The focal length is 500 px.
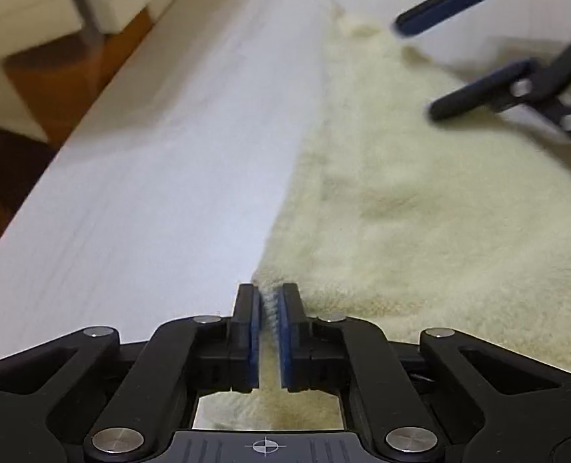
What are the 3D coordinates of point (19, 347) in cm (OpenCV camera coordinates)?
(-12.3, 5.7, 20.7)

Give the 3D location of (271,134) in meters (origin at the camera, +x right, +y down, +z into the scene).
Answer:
(-0.007, -0.049, 0.249)

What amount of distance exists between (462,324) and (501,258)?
3.3cm

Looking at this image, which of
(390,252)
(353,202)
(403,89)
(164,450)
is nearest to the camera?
(164,450)

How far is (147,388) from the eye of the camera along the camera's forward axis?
7.6 centimetres

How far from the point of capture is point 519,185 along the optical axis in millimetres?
203

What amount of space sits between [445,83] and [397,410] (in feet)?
0.696

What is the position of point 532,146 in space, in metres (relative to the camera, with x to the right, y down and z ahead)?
(0.119, -0.038, 0.216)

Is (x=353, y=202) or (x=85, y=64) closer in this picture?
(x=353, y=202)

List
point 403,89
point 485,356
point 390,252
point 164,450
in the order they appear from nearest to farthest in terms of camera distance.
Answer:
point 164,450 → point 485,356 → point 390,252 → point 403,89

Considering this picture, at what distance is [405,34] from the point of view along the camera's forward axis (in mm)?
246

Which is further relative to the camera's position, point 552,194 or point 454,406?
point 552,194

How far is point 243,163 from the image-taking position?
24.2 centimetres

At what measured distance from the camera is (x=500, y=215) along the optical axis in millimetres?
193

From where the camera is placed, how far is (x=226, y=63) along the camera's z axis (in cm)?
28.1

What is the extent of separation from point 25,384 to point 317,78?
229 mm

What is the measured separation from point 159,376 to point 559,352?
143 mm

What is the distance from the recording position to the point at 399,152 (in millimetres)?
225

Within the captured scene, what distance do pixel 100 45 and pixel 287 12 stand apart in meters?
0.120

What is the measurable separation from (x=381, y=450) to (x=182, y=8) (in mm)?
324

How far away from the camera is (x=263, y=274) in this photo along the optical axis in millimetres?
209

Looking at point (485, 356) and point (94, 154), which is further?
point (94, 154)

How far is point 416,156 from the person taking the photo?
22.3 centimetres
